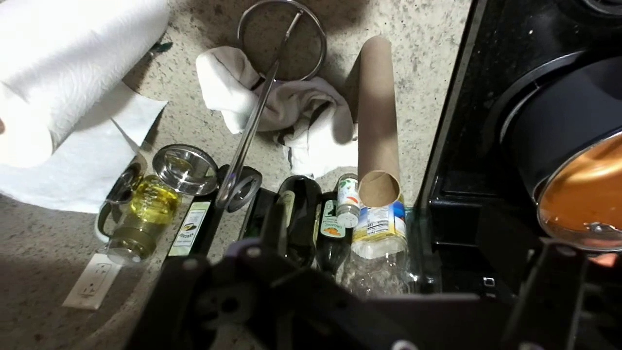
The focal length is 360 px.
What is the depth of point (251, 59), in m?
0.550
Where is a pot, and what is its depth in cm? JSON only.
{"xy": [562, 135], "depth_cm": 41.3}
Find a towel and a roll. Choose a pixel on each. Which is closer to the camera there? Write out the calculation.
Towel: at (307, 110), depth ≈ 56.2 cm
Roll: at (379, 154), depth ≈ 33.4 cm
Compare the depths: 33.4 < 56.2
Closer: roll
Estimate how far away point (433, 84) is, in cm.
55.0
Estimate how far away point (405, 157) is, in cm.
65.7
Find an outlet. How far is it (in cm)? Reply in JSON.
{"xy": [89, 290], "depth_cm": 66.5}
